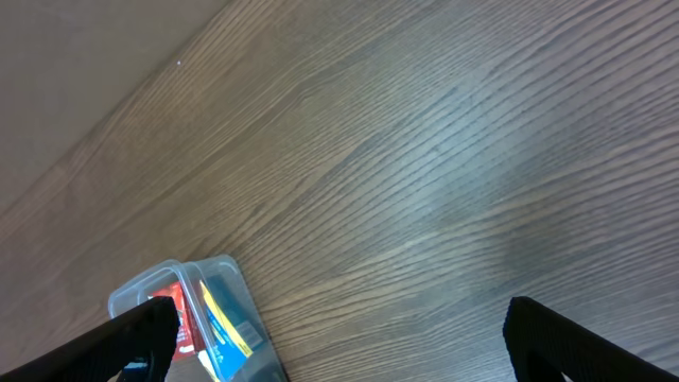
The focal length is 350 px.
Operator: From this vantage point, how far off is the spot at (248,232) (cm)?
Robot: 45.6 cm
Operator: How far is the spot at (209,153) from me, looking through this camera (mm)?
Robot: 475 mm
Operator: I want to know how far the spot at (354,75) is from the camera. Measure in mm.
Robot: 391 mm
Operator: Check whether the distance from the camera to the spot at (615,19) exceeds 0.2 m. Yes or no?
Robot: Yes
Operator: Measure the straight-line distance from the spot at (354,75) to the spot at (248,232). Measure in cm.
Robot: 24.0 cm
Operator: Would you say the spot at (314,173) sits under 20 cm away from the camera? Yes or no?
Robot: No
